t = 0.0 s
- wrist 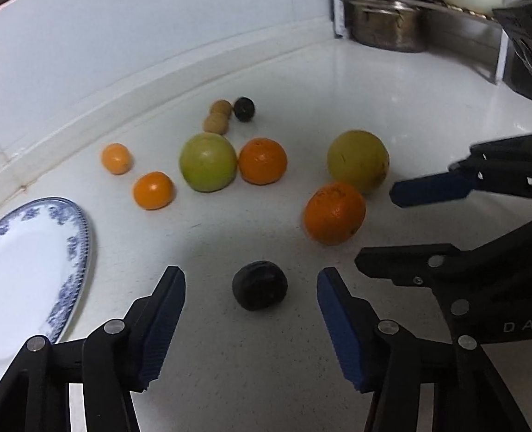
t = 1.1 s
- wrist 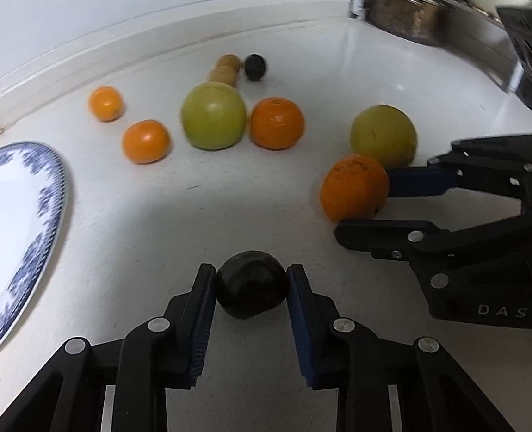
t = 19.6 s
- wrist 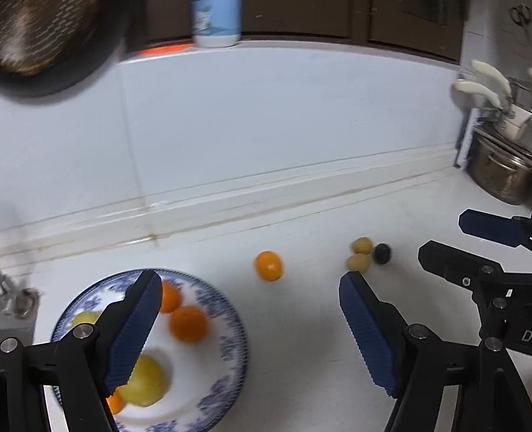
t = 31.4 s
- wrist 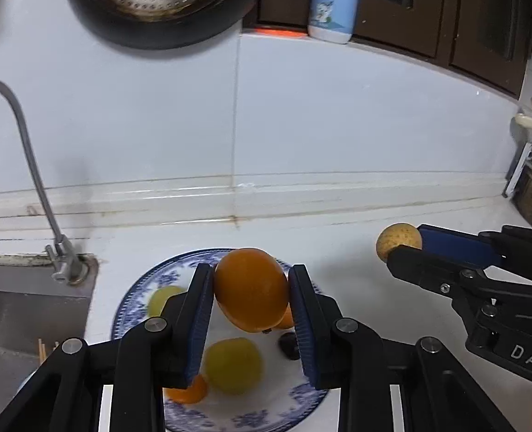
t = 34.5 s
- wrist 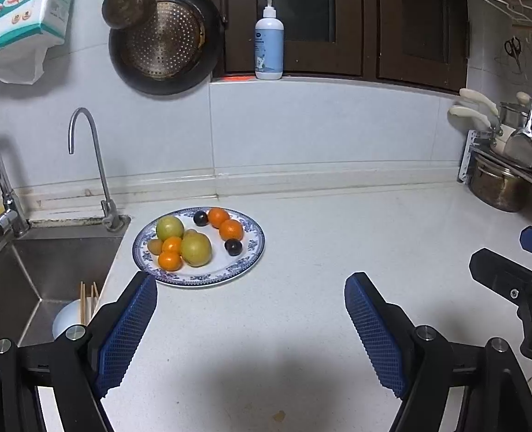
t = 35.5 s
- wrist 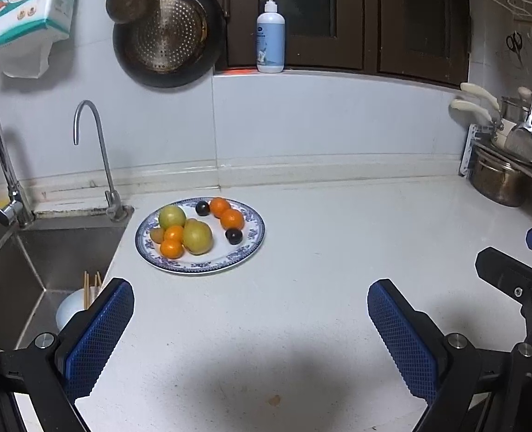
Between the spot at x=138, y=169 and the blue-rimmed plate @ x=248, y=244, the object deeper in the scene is the spot at x=138, y=169.
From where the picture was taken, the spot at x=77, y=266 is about 21.6 in away.
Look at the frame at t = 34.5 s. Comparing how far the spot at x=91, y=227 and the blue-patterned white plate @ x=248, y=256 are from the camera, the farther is the spot at x=91, y=227.
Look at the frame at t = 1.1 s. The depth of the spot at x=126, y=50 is 11.4 in.
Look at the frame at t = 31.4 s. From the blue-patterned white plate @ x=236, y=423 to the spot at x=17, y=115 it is 12.5 in.
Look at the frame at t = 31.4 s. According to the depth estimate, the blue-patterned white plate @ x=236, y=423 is 7.1 in from the camera.
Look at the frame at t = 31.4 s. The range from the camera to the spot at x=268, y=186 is 15.6 in.
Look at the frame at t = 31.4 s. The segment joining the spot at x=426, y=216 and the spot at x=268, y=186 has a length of 11.6 in.
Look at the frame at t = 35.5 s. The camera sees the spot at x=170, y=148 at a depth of 22.9 in.
